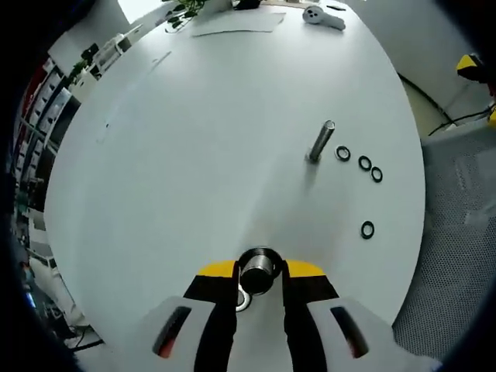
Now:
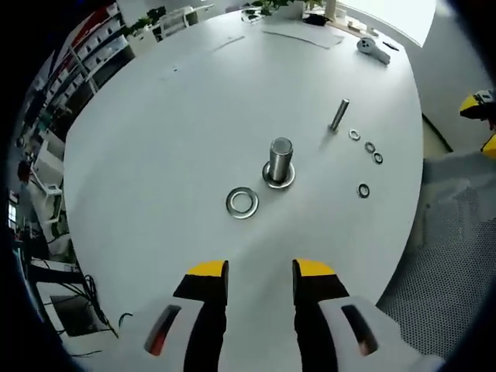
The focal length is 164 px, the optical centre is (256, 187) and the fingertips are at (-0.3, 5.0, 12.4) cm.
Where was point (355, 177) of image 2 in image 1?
[356, 212]
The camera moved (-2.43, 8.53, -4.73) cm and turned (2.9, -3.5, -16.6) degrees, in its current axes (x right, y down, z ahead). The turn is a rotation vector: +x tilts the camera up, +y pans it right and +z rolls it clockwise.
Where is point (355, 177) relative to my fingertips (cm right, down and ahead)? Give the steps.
In image 1: (356, 212)
Lens distortion: too large to triangulate
Depth ≈ 18.7 cm
Right of the camera ≈ 13.0 cm
Down from the camera ≈ -1.4 cm
From the fingertips = (right, down, depth) − fingertips = (13.0, -1.4, 18.7) − (-0.3, 5.0, 12.4) = (13.3, -6.4, 6.3) cm
If I closed now, would that point be between the fingertips? no
